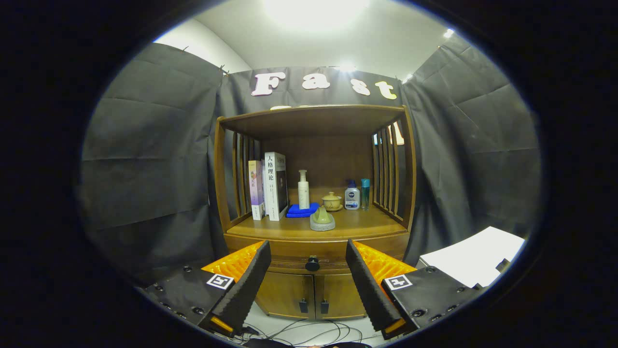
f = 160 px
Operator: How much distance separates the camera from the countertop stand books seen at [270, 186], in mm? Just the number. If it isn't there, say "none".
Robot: 523
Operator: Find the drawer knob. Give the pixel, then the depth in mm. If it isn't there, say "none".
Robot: [312, 264], 344 mm
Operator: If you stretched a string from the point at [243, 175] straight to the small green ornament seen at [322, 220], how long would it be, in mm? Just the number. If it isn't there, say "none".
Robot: 336
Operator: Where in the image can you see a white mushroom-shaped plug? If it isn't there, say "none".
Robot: none
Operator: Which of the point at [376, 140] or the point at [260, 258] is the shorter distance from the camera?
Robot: point at [260, 258]
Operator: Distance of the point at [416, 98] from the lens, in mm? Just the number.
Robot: 1122
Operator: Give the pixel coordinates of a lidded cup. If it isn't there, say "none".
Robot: [332, 201]
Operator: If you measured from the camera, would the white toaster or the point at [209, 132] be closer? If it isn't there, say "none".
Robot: none
